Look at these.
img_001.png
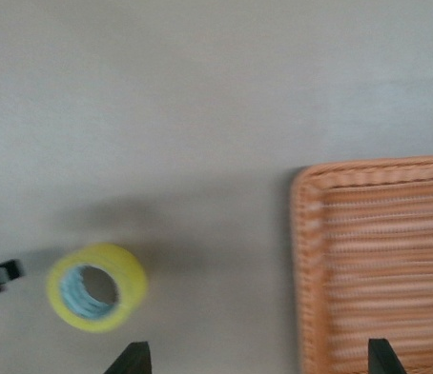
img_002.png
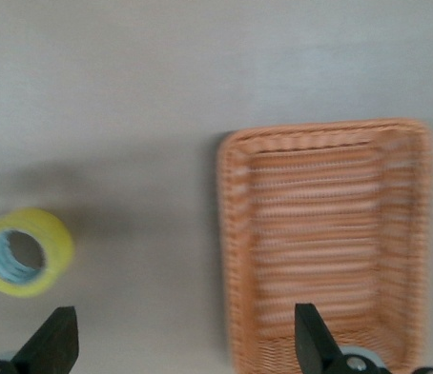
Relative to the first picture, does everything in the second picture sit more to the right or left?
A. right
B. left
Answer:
B
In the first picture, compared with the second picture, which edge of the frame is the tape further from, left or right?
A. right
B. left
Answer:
B
